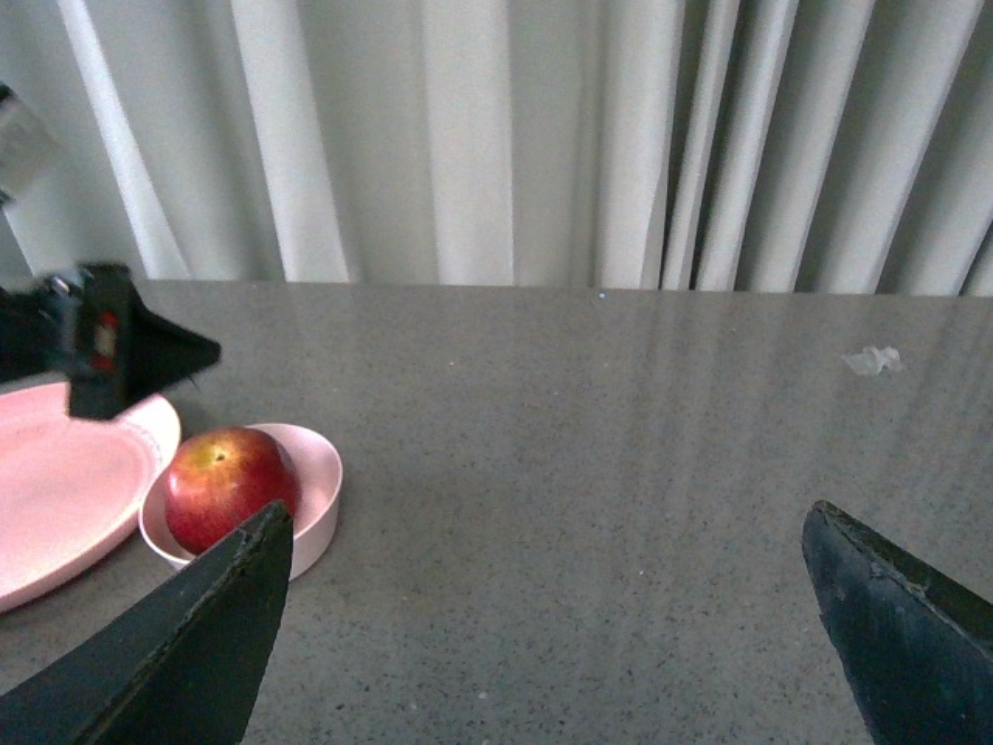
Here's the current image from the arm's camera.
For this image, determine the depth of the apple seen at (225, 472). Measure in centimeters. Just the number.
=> 35.0
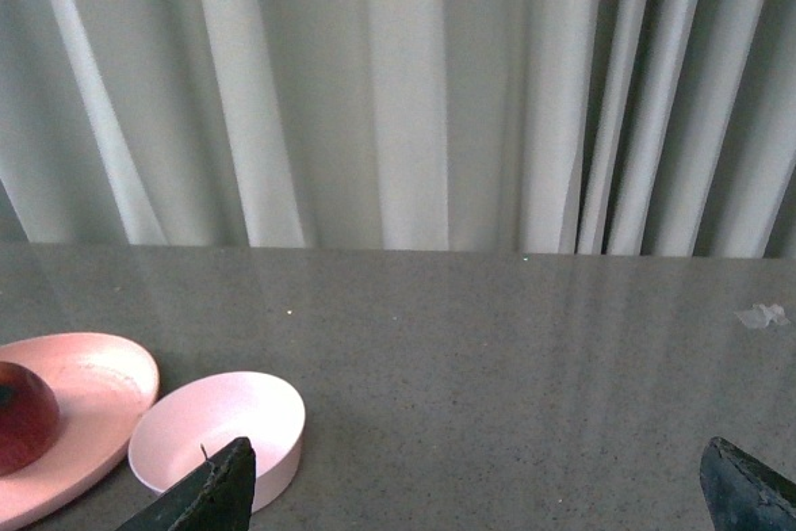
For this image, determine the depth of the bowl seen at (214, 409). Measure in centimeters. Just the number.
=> 42.7
